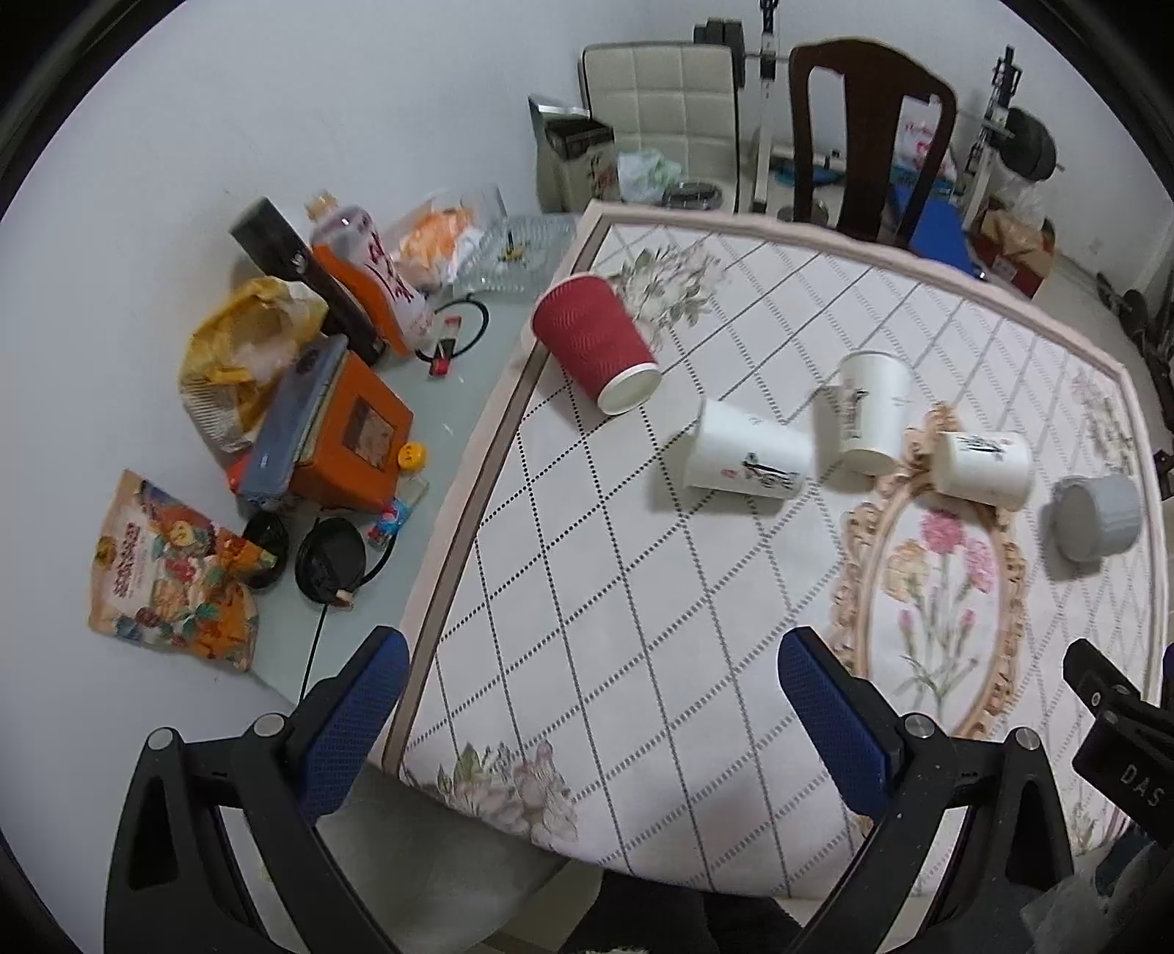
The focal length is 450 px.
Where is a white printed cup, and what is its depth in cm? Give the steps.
Location: (749, 457)
Endpoints: (742, 493), (759, 417)
Size in the image = sqrt((759 - 742)^2 + (493 - 417)^2) = 78 px
Actual size: about 5.8 cm
Depth = focal length * actual size / size in the image = 450 * 5.8 / 78 = 33.5 cm
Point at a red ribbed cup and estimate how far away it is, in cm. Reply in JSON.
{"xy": [593, 342], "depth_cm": 36.5}
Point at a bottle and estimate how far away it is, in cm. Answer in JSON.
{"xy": [375, 272], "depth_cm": 38.2}
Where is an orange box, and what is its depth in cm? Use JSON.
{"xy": [353, 441], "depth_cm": 36.6}
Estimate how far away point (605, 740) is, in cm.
31.1
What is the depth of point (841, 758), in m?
0.08
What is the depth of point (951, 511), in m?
0.31
